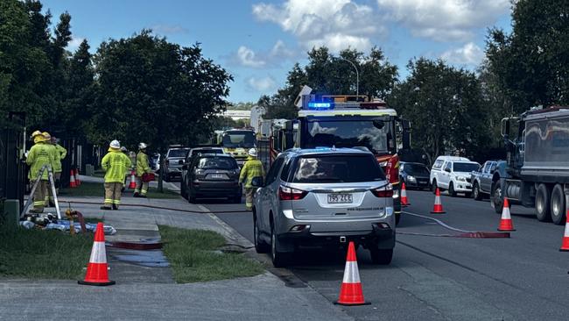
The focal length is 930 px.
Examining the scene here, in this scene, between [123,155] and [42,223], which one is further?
[123,155]

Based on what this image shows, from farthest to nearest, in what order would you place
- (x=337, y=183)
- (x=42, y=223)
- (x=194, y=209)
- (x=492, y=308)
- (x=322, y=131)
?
(x=194, y=209)
(x=322, y=131)
(x=42, y=223)
(x=337, y=183)
(x=492, y=308)

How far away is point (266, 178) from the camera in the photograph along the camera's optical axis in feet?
53.2

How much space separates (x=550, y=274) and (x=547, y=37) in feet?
107

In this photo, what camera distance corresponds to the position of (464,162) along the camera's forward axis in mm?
44656

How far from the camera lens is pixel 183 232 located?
19.3 metres

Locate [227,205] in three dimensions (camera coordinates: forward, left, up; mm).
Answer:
(31453, 1938, -1524)

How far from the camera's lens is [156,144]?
3700cm

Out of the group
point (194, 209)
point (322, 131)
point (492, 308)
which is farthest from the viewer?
point (194, 209)

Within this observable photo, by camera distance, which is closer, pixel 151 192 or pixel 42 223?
pixel 42 223

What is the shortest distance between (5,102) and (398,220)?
1058 cm

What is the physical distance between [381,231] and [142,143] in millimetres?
21382

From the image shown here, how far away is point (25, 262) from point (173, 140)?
79.0 ft

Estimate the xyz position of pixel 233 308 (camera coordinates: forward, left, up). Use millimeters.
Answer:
(10383, 571, -1646)

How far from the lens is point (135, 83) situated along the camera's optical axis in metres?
35.9

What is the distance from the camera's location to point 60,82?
45156mm

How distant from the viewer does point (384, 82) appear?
7575 centimetres

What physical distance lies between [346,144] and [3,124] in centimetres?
808

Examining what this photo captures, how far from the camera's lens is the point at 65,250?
583 inches

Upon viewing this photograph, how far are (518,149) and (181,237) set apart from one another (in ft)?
43.6

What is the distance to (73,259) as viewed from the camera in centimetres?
1375

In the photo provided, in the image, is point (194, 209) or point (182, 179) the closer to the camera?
point (194, 209)

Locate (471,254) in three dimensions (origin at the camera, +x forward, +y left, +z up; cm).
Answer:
(1612, -324, -163)
